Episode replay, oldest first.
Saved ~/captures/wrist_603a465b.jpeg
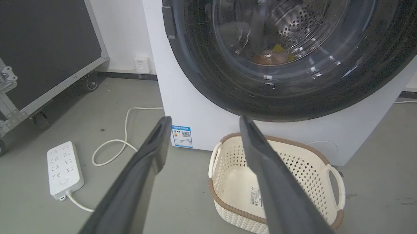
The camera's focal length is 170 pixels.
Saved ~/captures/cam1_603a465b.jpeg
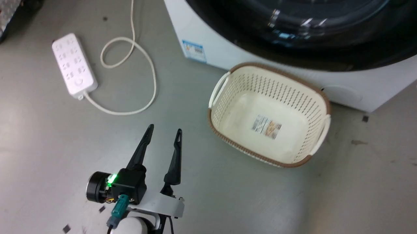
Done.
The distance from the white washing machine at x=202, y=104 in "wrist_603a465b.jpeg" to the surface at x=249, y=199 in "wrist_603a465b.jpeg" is 33 cm.
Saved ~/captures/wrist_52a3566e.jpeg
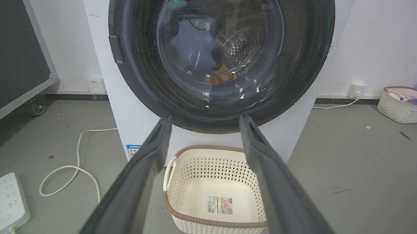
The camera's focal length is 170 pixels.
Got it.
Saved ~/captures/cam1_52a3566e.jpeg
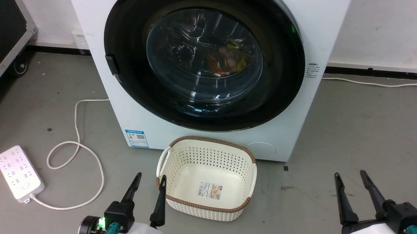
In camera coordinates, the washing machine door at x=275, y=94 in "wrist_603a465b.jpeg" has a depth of 42 cm.
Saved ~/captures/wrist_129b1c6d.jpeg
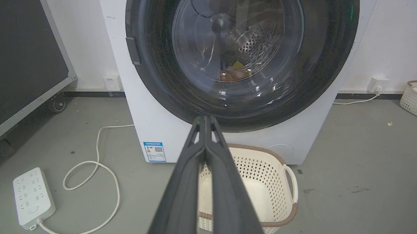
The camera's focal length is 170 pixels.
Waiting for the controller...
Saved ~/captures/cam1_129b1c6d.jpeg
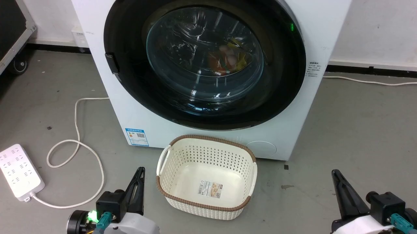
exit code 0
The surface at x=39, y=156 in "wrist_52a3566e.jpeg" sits 73 cm from the camera.
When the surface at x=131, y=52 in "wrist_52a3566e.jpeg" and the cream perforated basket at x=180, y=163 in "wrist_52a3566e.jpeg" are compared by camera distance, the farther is the cream perforated basket at x=180, y=163 in "wrist_52a3566e.jpeg".
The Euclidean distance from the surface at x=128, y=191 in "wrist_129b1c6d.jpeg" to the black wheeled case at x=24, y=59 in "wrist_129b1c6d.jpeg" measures 81 cm.
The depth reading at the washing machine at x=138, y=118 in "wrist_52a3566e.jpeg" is 53 cm.
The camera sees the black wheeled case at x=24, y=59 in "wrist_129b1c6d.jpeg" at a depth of 74 cm.
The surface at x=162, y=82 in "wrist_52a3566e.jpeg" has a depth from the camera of 45 cm.
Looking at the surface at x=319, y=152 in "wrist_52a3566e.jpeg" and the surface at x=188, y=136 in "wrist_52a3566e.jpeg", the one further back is the surface at x=319, y=152 in "wrist_52a3566e.jpeg".
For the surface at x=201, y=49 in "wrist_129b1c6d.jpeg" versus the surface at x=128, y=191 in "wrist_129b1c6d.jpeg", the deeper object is the surface at x=128, y=191 in "wrist_129b1c6d.jpeg".
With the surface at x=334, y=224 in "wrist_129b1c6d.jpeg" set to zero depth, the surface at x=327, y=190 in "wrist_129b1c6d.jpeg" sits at 9 cm.
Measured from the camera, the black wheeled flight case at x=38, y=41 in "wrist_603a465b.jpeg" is 68 cm away.
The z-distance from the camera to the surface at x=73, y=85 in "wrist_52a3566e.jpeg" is 107 cm.
